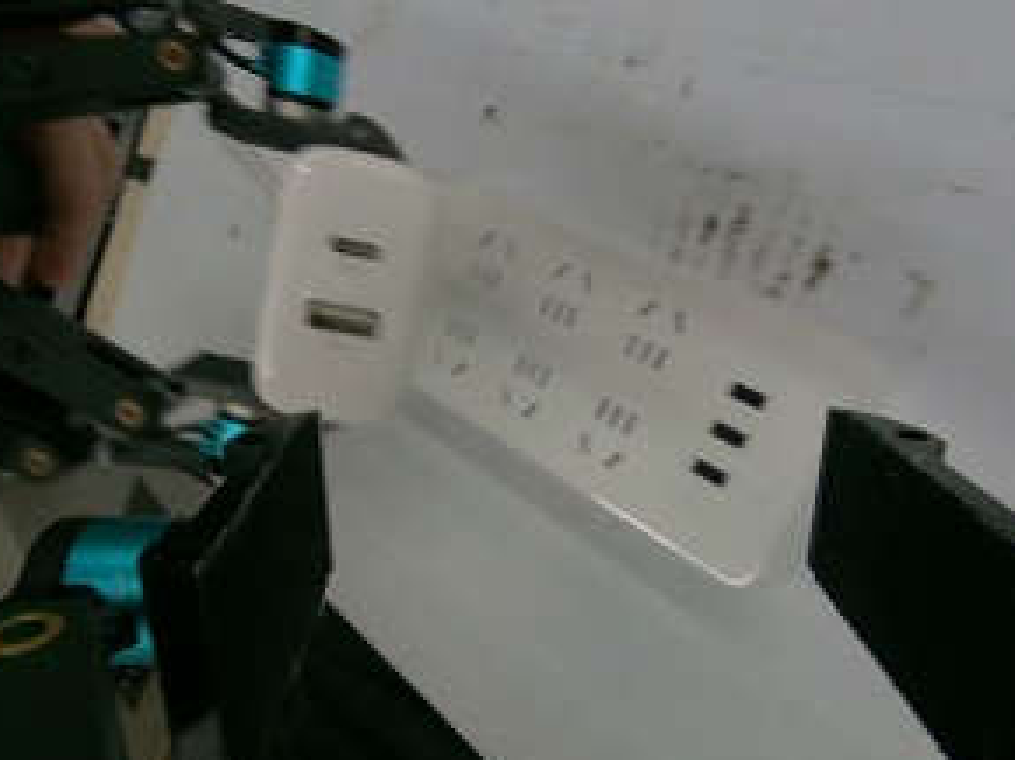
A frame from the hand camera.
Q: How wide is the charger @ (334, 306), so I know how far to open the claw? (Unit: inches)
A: Around 1.1 inches
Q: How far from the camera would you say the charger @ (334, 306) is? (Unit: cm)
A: Around 13.5 centimeters
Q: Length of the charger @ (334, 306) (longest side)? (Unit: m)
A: Around 0.047 meters
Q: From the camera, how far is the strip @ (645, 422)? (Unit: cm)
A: Around 26.7 centimeters
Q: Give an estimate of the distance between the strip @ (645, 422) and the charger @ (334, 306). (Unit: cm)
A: Around 15.7 centimeters
